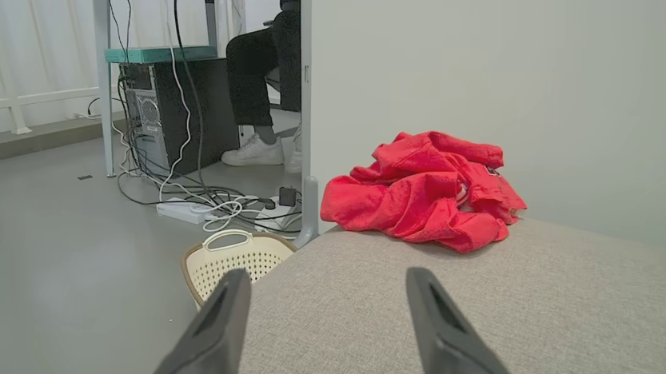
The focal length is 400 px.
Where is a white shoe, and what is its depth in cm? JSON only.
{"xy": [254, 155], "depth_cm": 188.0}
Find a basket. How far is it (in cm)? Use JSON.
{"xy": [254, 255], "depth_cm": 93.9}
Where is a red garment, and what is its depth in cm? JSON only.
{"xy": [432, 195], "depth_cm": 43.6}
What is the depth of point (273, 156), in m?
1.869
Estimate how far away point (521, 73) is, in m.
0.697
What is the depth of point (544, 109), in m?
0.701
